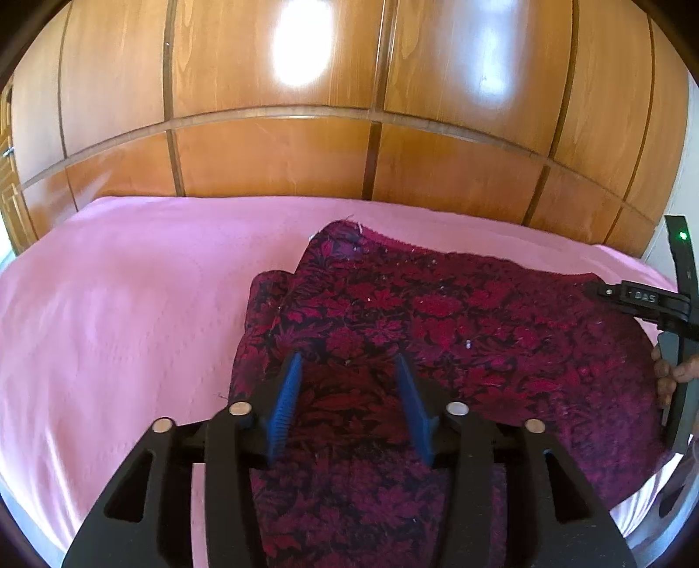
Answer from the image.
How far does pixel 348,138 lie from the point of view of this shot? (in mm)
Around 410 millimeters
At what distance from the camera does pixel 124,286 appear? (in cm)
Around 24 centimeters
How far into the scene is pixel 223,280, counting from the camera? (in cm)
Around 26 centimeters
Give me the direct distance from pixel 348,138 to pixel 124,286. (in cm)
Around 41 centimeters
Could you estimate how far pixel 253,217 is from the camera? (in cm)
Around 38 centimeters
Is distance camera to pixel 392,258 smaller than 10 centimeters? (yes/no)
No
